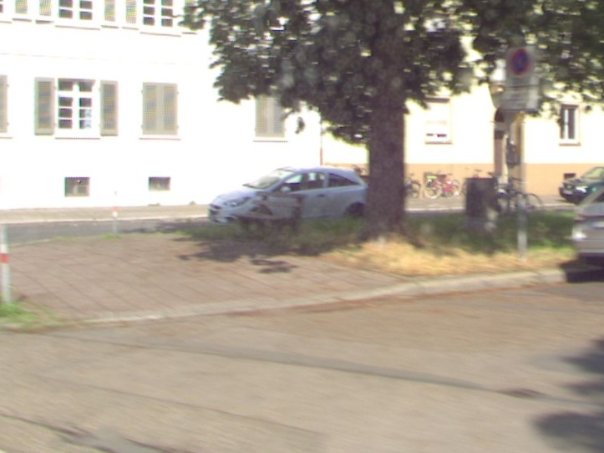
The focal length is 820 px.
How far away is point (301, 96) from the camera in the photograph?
41.7 feet

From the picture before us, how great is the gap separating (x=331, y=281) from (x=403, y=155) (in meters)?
2.82

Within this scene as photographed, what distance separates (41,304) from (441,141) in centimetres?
2473

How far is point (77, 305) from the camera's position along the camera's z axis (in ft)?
30.7

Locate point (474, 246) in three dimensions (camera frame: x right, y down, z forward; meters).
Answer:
(2.65, 0.31, 12.44)

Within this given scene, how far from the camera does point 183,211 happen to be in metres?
24.5

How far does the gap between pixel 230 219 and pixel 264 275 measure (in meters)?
7.96

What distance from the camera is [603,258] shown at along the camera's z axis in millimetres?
10351

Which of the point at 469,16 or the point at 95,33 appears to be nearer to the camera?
the point at 469,16

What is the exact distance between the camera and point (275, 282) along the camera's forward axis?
35.0 feet

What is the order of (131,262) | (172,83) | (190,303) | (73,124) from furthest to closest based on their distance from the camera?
(73,124), (172,83), (131,262), (190,303)

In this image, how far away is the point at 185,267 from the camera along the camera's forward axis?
38.3ft

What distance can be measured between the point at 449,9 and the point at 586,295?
523 cm

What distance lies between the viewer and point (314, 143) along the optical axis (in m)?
30.0

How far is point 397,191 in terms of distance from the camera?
12541mm

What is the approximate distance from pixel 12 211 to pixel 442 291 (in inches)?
670

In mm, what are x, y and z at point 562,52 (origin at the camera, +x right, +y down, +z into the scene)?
(4433, -2839, 13394)

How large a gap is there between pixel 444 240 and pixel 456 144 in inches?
798

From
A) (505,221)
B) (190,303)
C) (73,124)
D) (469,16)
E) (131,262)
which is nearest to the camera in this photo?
(190,303)

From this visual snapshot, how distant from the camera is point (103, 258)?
12598 millimetres

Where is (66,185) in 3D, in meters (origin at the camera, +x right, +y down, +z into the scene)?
(-7.19, -1.28, 26.38)

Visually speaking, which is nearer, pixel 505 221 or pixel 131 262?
pixel 131 262

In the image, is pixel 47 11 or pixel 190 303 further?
pixel 47 11
